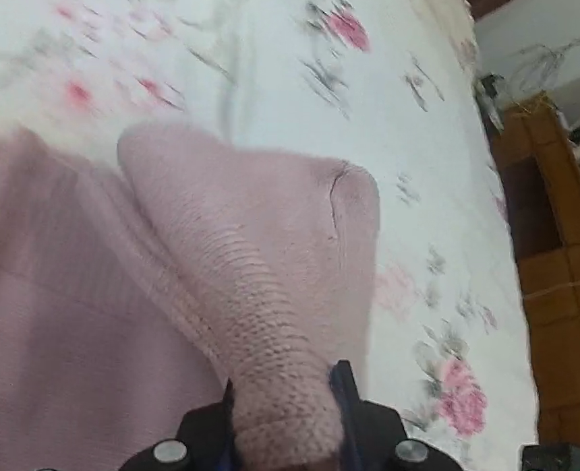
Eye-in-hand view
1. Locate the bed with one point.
(127, 0)
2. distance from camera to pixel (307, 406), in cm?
8.7 cm
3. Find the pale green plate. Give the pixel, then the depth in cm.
pale green plate not visible
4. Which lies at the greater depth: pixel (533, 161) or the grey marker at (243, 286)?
no grey marker visible
